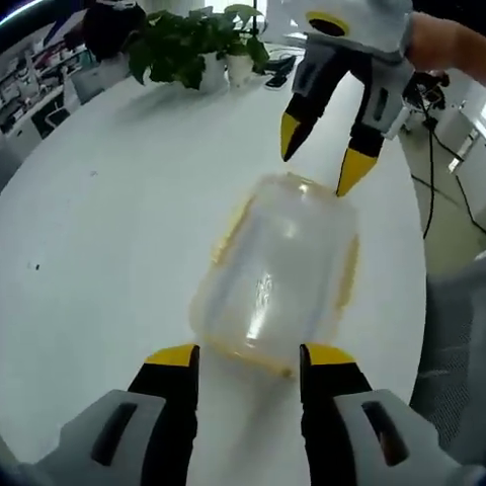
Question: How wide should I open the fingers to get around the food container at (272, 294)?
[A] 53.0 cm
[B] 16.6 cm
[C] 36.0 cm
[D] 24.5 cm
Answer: [B] 16.6 cm

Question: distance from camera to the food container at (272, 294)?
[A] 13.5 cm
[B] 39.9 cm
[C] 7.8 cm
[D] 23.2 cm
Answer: [D] 23.2 cm

